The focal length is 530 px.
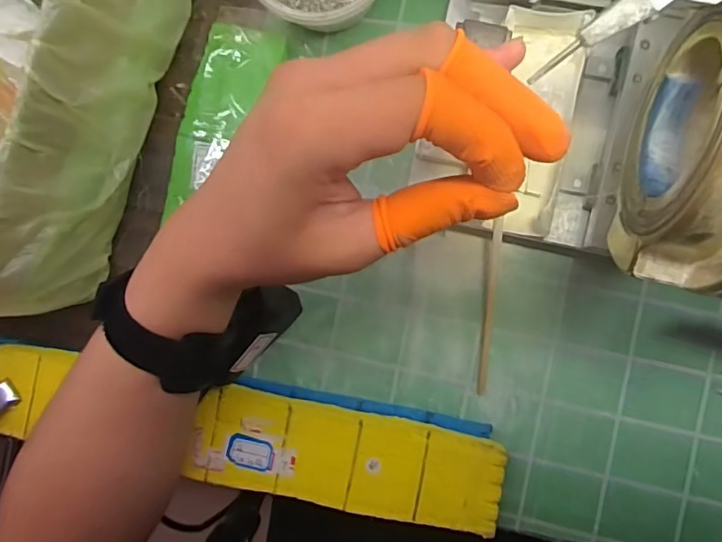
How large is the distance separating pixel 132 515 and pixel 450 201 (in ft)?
0.835

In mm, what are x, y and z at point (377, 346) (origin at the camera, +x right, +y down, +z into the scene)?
(11, 51, 356)

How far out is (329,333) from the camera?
1.174ft

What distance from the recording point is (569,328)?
0.340 meters

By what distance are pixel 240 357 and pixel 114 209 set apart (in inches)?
5.49

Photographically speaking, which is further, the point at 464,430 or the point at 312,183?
the point at 464,430

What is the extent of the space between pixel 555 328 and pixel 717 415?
4.25 inches

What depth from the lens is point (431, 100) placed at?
0.157 m

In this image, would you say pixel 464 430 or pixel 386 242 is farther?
pixel 464 430

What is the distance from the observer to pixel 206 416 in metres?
0.337

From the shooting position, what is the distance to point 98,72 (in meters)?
0.311

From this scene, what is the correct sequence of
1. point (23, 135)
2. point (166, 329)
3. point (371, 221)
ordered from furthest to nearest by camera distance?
1. point (23, 135)
2. point (166, 329)
3. point (371, 221)

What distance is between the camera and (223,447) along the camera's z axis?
13.30 inches

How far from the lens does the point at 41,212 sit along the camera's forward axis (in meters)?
0.307

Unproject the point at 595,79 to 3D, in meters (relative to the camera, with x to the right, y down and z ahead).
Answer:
(0.143, -0.117, 0.322)

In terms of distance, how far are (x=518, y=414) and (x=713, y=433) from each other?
0.379 ft

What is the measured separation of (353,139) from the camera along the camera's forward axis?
6.38 inches

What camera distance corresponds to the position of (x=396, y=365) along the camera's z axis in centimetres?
35.3

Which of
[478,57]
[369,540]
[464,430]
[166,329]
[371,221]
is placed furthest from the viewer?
[369,540]

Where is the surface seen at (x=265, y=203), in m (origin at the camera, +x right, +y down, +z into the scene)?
(-0.033, -0.023, 0.182)

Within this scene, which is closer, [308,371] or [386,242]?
[386,242]

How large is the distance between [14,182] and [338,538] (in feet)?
1.681
